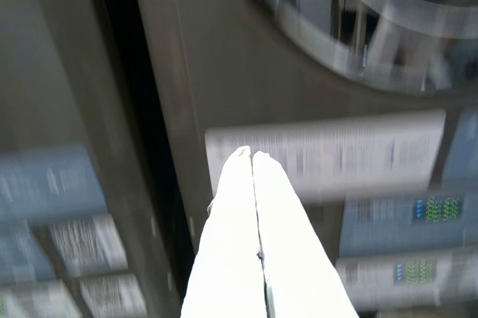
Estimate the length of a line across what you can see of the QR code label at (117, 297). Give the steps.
Physical size ≈ 9.5 cm
Opposite edges: (86, 302), (142, 294)
Apparent size = sqrt((142 - 86)^2 + (302 - 294)^2) = 57 px
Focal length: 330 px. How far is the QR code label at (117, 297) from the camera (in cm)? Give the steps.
Depth = focal length * physical size / apparent size = 330 * 9.5 / 57 = 55.0 cm
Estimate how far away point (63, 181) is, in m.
0.422
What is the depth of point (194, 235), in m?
0.511
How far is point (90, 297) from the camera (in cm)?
54.8
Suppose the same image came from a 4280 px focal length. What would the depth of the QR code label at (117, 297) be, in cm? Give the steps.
Depth = focal length * physical size / apparent size = 4280 * 9.5 / 57 = 713.3 cm
